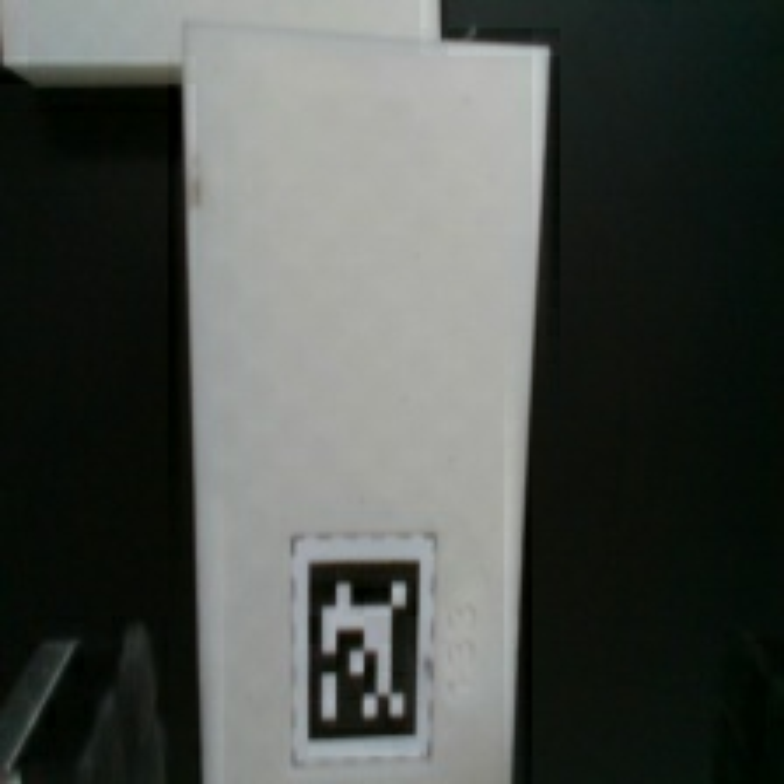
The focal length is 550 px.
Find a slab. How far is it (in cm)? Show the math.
Position in the image: (369, 351)
Edge pixels: (194, 393), (530, 393)
Size in the image = 530 - 194 = 336 px
Actual size ~ 5.5 cm
Distance = focal length * actual size / size in the image = 550 * 5.5 / 336 = 9.0 cm
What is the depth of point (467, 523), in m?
0.096
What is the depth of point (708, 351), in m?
0.310
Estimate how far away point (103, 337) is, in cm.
24.6
